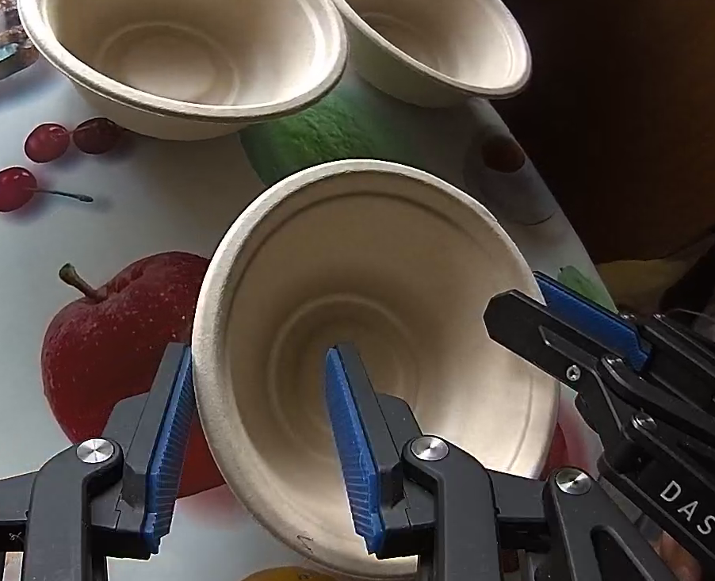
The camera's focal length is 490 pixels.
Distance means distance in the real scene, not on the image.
Straight-line distance, the spot at pixel <453, 498> to the spot at pixel <549, 178>?
0.946 meters
How far apart are the spot at pixel <171, 248> and the spot at pixel <131, 520> in real space, point to point?
0.118 meters
How far away from the viewer does the spot at pixel <131, 520> sit?
0.066 meters
How far off is the spot at pixel <323, 500> from whoever took this picture?
0.138 meters
